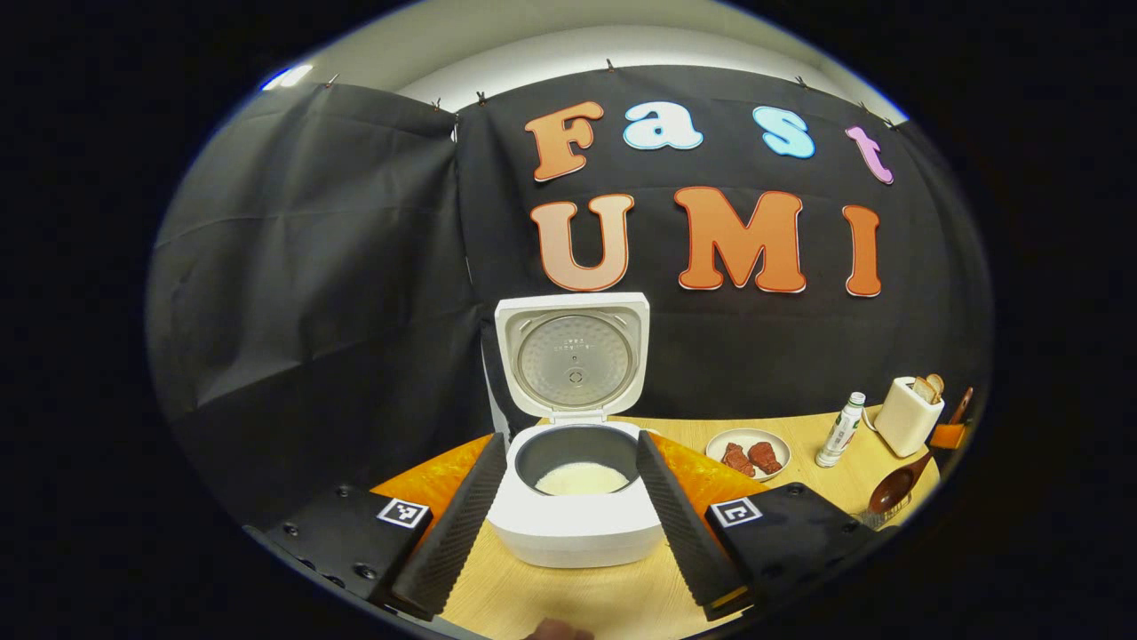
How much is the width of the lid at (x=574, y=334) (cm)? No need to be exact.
23cm
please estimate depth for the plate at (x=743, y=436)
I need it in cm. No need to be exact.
53cm
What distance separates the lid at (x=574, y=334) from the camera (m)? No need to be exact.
0.44m
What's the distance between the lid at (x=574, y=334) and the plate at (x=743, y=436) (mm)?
503mm
